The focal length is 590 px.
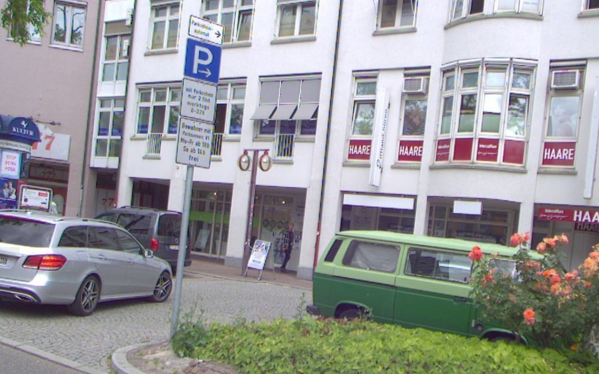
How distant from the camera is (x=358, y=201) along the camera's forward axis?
63.4ft

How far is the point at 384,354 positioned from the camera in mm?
5700

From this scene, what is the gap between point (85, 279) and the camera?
909 centimetres

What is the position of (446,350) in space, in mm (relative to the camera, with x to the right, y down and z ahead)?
(1507, 1609, 5812)

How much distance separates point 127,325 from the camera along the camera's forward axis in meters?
8.97

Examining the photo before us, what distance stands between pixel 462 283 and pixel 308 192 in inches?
469

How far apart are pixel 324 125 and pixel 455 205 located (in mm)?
5219

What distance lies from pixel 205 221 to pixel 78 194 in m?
6.75

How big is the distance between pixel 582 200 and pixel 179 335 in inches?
466

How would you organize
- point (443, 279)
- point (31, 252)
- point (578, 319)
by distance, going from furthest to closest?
1. point (443, 279)
2. point (31, 252)
3. point (578, 319)

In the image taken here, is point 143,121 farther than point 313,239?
Yes

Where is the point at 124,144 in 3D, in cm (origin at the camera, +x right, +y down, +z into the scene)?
(-741, -167, 2559)

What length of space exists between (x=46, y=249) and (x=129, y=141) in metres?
17.7

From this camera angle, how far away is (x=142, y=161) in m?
25.0

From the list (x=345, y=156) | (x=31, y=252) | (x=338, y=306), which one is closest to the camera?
(x=31, y=252)

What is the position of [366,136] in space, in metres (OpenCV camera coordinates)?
(2.23, -1.58, 19.55)

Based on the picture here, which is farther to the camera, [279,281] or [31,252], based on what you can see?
[279,281]

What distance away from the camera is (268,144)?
849 inches

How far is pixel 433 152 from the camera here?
18058 millimetres

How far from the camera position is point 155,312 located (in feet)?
35.1

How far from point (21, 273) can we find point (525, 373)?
675 centimetres

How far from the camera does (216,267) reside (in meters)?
21.4

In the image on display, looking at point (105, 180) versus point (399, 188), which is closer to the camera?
point (399, 188)
